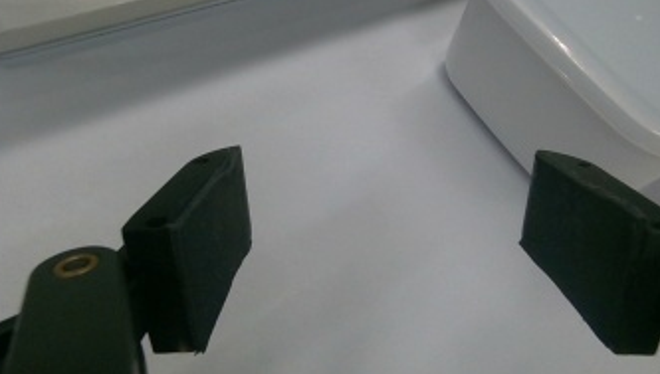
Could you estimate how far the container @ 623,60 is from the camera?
0.160 m
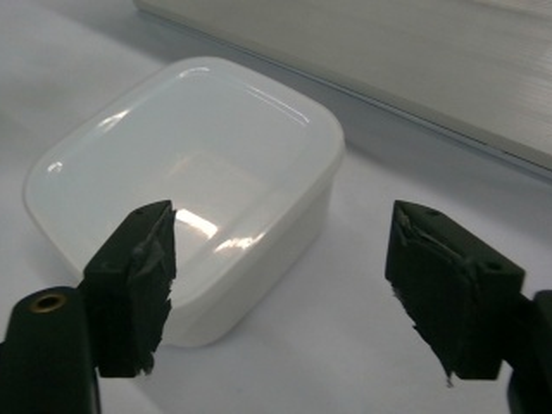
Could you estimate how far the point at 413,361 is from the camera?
0.174 m
